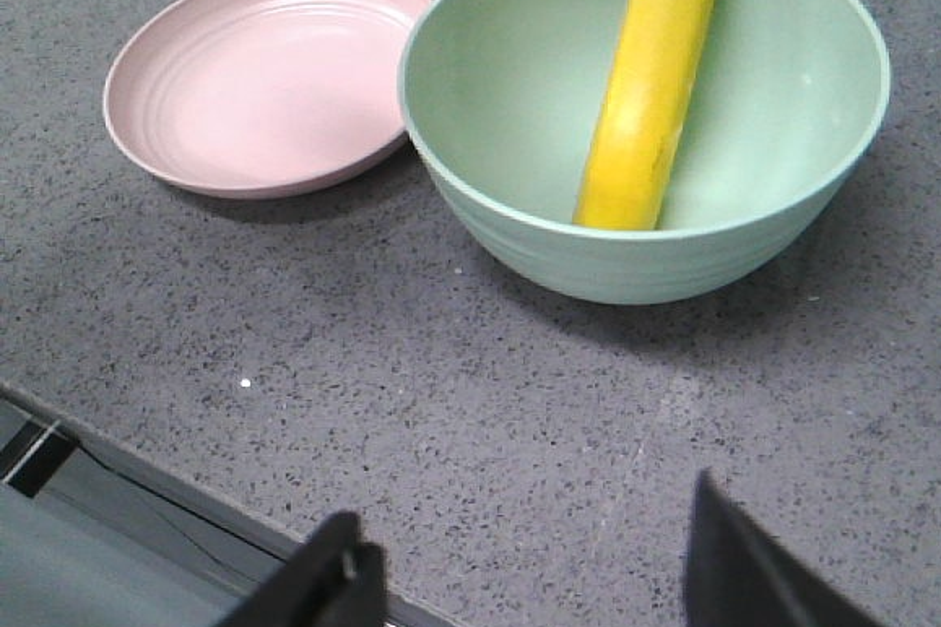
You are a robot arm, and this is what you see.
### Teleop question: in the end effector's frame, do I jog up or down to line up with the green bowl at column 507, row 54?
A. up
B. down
A. up

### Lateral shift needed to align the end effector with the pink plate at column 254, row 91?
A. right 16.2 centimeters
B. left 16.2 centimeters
B. left 16.2 centimeters

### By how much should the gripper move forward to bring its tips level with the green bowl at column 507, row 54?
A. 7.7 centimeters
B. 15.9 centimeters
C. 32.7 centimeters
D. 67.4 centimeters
C. 32.7 centimeters

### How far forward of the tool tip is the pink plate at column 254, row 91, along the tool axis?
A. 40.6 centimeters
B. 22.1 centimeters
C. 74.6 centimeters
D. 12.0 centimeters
A. 40.6 centimeters

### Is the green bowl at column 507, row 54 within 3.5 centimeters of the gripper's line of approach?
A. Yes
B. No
B. No

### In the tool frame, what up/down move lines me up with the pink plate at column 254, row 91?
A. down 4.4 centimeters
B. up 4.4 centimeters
B. up 4.4 centimeters

